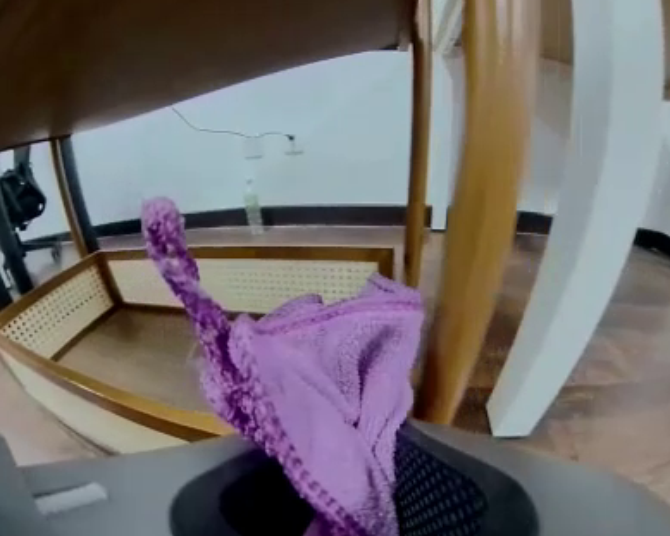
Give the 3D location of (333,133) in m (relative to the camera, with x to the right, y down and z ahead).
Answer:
(-0.014, -0.513, 0.948)

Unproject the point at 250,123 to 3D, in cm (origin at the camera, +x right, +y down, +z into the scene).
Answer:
(-34.8, -58.7, 98.6)

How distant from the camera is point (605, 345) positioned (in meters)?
0.356

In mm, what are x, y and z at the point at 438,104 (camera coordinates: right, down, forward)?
(339, -572, 782)

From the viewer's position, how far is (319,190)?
1087 mm

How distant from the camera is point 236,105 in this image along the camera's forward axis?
0.957 m

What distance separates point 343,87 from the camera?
84.3 cm

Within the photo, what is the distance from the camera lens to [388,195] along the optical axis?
3.353 feet

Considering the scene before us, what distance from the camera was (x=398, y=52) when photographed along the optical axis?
2.433ft

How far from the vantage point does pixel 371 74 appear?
2.630ft

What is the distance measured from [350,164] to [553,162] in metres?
0.804

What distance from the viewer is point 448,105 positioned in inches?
30.36

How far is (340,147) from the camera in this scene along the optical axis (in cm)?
98.2
